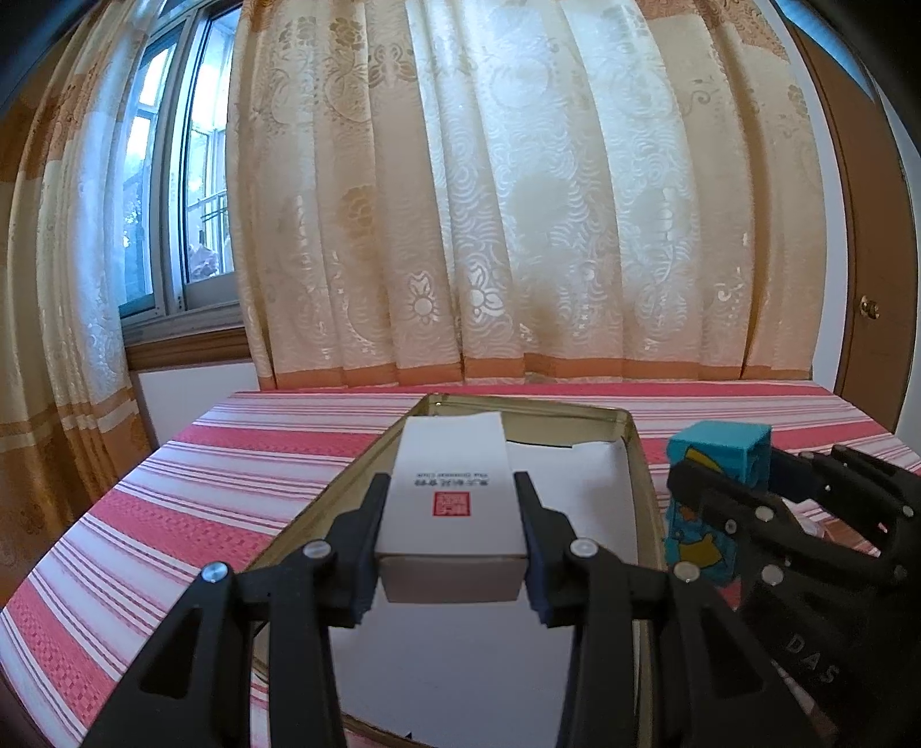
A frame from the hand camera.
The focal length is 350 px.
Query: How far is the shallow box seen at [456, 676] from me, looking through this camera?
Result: 12.9 cm
